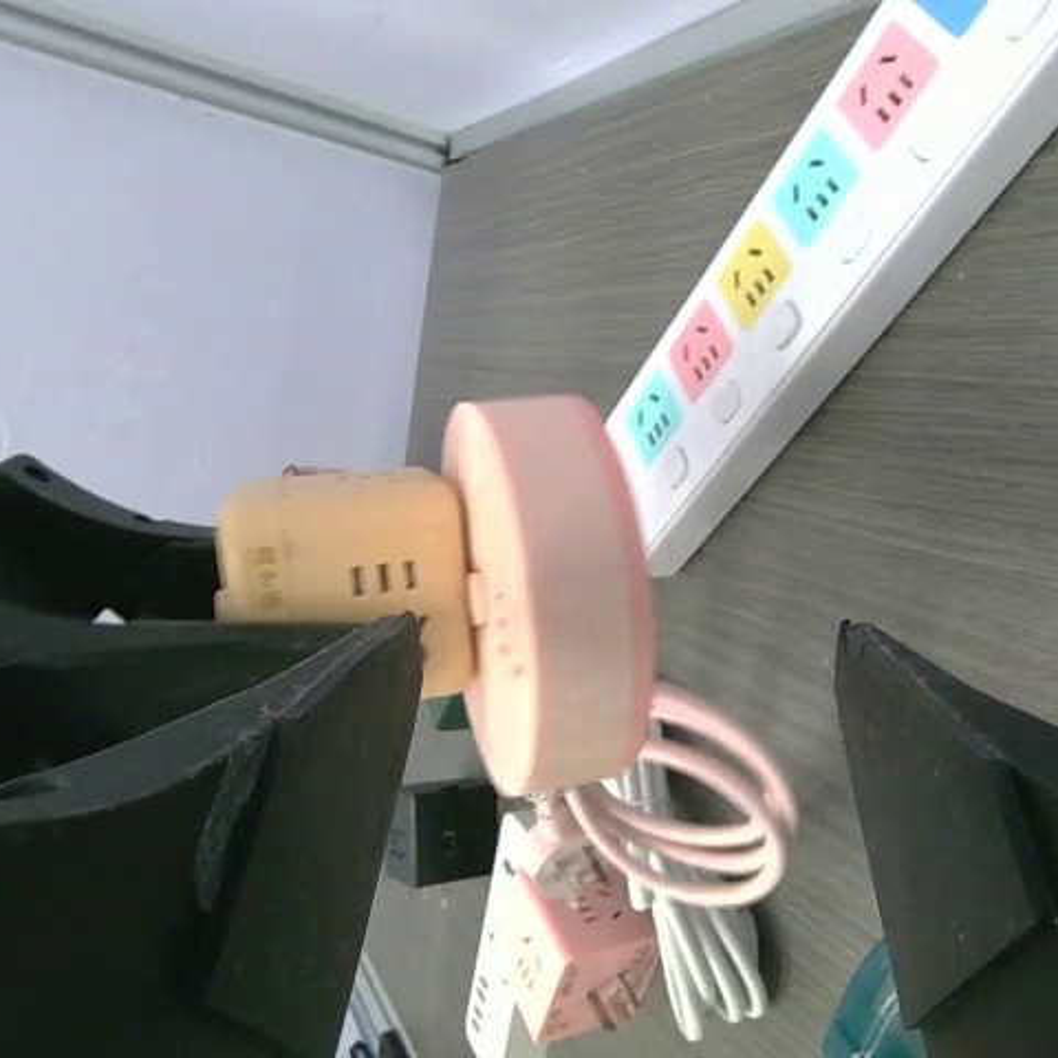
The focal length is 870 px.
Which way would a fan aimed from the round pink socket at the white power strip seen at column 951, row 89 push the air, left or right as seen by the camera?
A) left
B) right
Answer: B) right
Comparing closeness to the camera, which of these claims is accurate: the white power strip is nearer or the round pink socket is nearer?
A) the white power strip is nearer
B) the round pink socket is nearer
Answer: B) the round pink socket is nearer
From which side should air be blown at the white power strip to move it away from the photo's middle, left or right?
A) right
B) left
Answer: B) left
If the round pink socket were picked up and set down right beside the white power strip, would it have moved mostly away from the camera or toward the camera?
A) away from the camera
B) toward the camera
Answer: A) away from the camera
